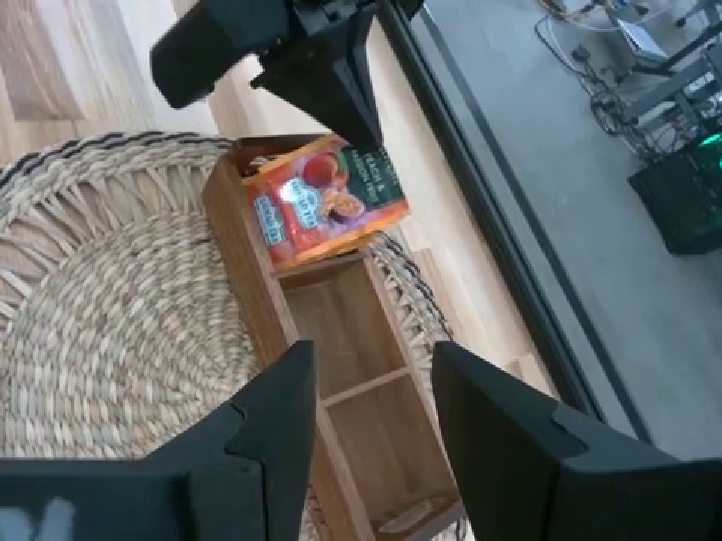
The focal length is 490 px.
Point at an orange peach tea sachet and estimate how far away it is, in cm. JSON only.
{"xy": [324, 193], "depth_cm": 30.3}
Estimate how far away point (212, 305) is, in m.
0.31
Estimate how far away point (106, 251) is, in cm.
29.4
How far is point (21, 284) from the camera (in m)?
0.27
